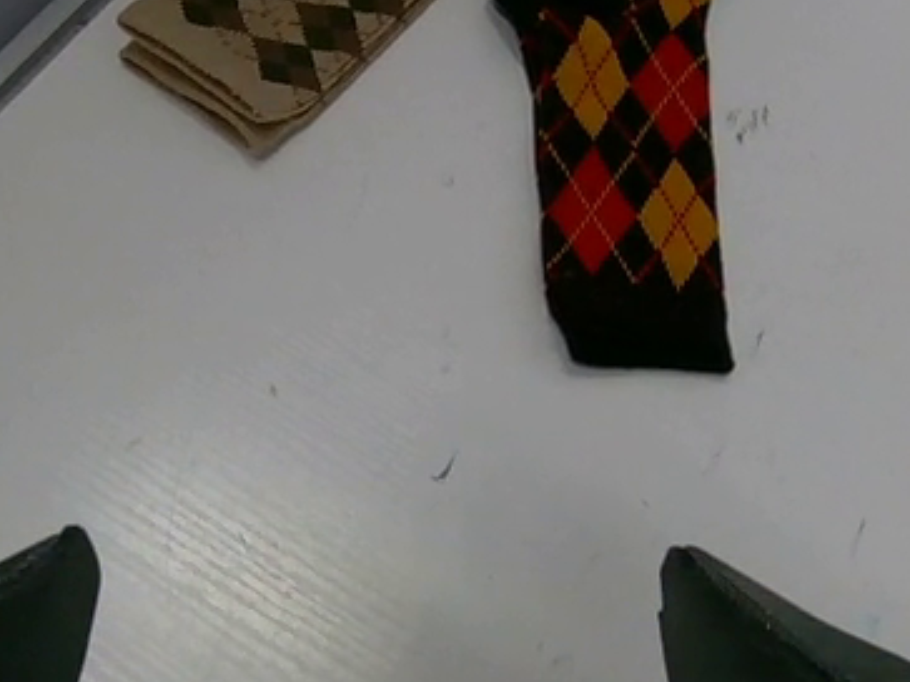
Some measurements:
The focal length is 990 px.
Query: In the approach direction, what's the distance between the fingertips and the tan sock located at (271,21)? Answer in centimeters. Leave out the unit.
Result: 30.4
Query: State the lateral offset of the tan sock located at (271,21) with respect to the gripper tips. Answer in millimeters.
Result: left: 56
